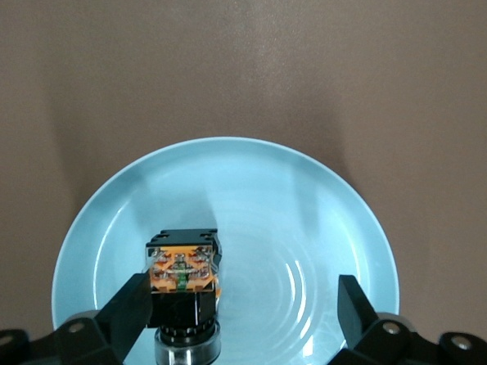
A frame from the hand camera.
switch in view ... YES
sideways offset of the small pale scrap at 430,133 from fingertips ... not in this picture
